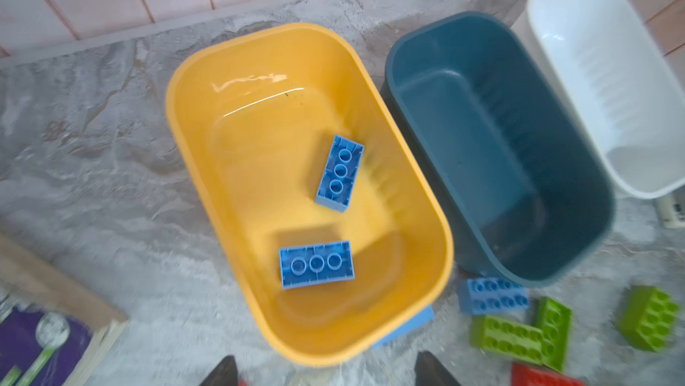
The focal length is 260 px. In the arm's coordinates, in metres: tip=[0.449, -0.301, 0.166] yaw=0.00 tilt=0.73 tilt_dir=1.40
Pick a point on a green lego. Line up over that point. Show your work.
Green lego: at (505, 337)
Spot straight below the gripper: (300, 324)
Gap right in the picture ≈ 0.199 m
Gap up in the picture ≈ -0.016 m
Picture right, in the arm's axes = (cos(yaw), sin(yaw)) = (cos(0.00), sin(0.00)) = (1.000, 0.000)
Picture up, in the arm's axes = (-sin(yaw), cos(yaw)) = (0.000, 1.000)
Move = gap right × picture right + gap up × picture up = 0.199 × (1.000, 0.000) + (-0.016) × (0.000, 1.000) = (0.199, -0.016) m
New position = tip + move = (0.449, -0.301) + (0.199, -0.016) = (0.648, -0.317) m
Distance to move = √(0.199² + (-0.016)²) = 0.200 m
Lined up already (within 0.02 m)? 0.200 ≥ 0.02, so no
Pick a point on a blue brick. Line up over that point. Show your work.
Blue brick: at (317, 264)
Spot straight below the gripper: (300, 324)
Gap right in the picture ≈ 0.013 m
Gap up in the picture ≈ 0.048 m
Picture right, in the arm's axes = (cos(yaw), sin(yaw)) = (cos(0.00), sin(0.00)) = (1.000, 0.000)
Picture up, in the arm's axes = (-sin(yaw), cos(yaw)) = (0.000, 1.000)
Move = gap right × picture right + gap up × picture up = 0.013 × (1.000, 0.000) + 0.048 × (0.000, 1.000) = (0.013, 0.048) m
New position = tip + move = (0.449, -0.301) + (0.013, 0.048) = (0.462, -0.253) m
Distance to move = √(0.013² + 0.048²) = 0.050 m
Lined up already (within 0.02 m)? 0.050 ≥ 0.02, so no
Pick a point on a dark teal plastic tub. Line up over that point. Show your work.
Dark teal plastic tub: at (515, 175)
Spot straight below the gripper: (300, 324)
Gap right in the picture ≈ 0.254 m
Gap up in the picture ≈ 0.150 m
Picture right, in the arm's axes = (cos(yaw), sin(yaw)) = (cos(0.00), sin(0.00)) = (1.000, 0.000)
Picture up, in the arm's axes = (-sin(yaw), cos(yaw)) = (0.000, 1.000)
Move = gap right × picture right + gap up × picture up = 0.254 × (1.000, 0.000) + 0.150 × (0.000, 1.000) = (0.254, 0.150) m
New position = tip + move = (0.449, -0.301) + (0.254, 0.150) = (0.703, -0.151) m
Distance to move = √(0.254² + 0.150²) = 0.295 m
Lined up already (within 0.02 m)? 0.295 ≥ 0.02, so no
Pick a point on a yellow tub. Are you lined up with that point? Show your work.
Yellow tub: at (264, 95)
Spot straight below the gripper: (300, 324)
Gap right in the picture ≈ -0.042 m
Gap up in the picture ≈ 0.212 m
Picture right, in the arm's axes = (cos(yaw), sin(yaw)) = (cos(0.00), sin(0.00)) = (1.000, 0.000)
Picture up, in the arm's axes = (-sin(yaw), cos(yaw)) = (0.000, 1.000)
Move = gap right × picture right + gap up × picture up = -0.042 × (1.000, 0.000) + 0.212 × (0.000, 1.000) = (-0.042, 0.212) m
New position = tip + move = (0.449, -0.301) + (-0.042, 0.212) = (0.407, -0.089) m
Distance to move = √((-0.042)² + 0.212²) = 0.216 m
Lined up (within 0.02 m)? 0.216 ≥ 0.02, so no
